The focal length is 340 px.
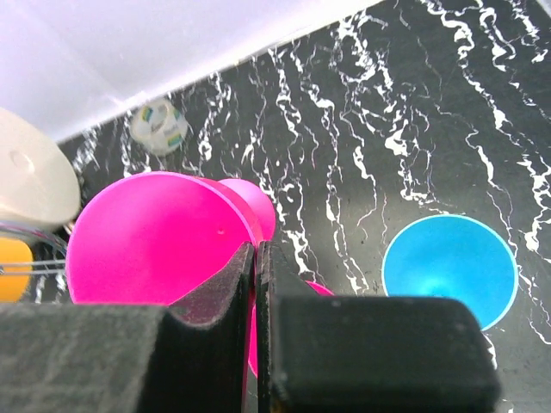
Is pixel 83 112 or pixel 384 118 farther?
pixel 83 112

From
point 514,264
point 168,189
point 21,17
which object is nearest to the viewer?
point 168,189

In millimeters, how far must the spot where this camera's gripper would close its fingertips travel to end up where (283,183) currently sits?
358

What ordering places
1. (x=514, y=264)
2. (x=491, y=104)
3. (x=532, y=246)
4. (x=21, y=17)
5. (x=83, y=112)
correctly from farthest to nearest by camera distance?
1. (x=83, y=112)
2. (x=21, y=17)
3. (x=491, y=104)
4. (x=532, y=246)
5. (x=514, y=264)

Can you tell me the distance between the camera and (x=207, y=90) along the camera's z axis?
654mm

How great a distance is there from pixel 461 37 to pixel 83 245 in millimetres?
556

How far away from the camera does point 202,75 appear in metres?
0.679

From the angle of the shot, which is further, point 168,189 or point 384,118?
point 384,118

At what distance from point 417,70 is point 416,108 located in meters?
0.069

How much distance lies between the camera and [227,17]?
0.605 meters

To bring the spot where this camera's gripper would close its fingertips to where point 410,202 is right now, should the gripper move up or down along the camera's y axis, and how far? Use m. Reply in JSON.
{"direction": "up", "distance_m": 0.026}

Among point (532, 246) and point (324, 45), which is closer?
point (532, 246)

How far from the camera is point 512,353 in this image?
324mm

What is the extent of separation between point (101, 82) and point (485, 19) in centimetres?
69.5

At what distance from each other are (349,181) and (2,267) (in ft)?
1.350

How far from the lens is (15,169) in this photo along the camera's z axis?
53.4cm

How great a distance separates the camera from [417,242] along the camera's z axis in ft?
0.868

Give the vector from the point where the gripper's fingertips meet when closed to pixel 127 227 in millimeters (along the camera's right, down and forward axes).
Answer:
(-63, -8, 12)

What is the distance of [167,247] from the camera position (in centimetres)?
18.3

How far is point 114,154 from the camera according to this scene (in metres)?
0.685

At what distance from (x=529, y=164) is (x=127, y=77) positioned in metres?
0.703

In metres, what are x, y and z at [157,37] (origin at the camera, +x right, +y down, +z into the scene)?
(-0.219, -0.320, 0.624)

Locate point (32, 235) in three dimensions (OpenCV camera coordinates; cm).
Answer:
(-40.3, 4.2, 55.3)

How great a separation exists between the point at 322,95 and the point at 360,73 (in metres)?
0.067

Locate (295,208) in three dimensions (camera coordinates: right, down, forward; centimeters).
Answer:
(2.8, -0.2, 47.8)

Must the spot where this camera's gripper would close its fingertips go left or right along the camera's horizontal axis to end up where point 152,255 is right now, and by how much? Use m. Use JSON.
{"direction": "left", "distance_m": 0.057}

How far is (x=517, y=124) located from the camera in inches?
16.03
